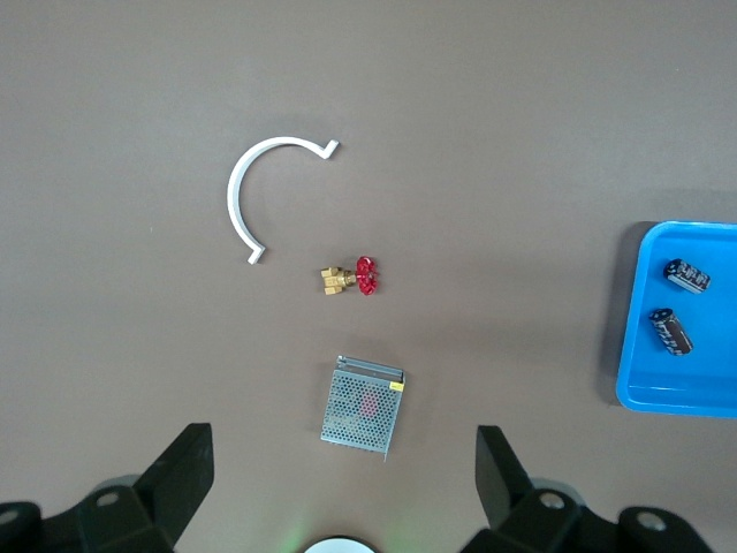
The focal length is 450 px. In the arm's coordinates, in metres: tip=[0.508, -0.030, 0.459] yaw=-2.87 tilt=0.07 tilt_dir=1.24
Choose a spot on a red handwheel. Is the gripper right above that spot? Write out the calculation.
Red handwheel: at (366, 277)
Spot straight below the gripper: (378, 276)
Error right in the picture ≈ -0.014 m
Error up in the picture ≈ 0.006 m
Picture right, in the arm's axes = (cos(yaw), sin(yaw)) = (cos(-2.87), sin(-2.87)) = (-0.963, -0.268)
Picture up, in the arm's axes = (-sin(yaw), cos(yaw)) = (0.268, -0.963)
Move = error right * picture right + error up * picture up = -0.014 * (-0.963, -0.268) + 0.006 * (0.268, -0.963) = (0.015, -0.002) m
New position = tip + move = (0.508, -0.030) + (0.015, -0.002) = (0.523, -0.032) m
Distance to move = sqrt(0.015^2 + (-0.002)^2) = 0.015 m
Lined up (within 0.02 m)? 0.015 < 0.02, so yes
